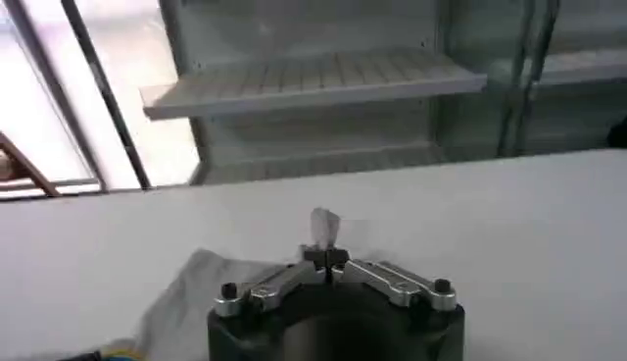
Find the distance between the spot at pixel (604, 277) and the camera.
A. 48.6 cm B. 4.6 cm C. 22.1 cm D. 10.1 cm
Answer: C
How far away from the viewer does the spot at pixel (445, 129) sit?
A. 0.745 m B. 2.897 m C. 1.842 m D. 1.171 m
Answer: D
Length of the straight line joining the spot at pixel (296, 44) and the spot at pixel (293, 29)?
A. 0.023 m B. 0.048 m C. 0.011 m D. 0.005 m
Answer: B
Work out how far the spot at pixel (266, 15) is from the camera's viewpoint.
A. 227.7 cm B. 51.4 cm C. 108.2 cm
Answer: C
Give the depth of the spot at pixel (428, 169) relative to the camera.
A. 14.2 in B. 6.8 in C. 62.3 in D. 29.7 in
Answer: A
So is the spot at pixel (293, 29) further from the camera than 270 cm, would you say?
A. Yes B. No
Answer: B
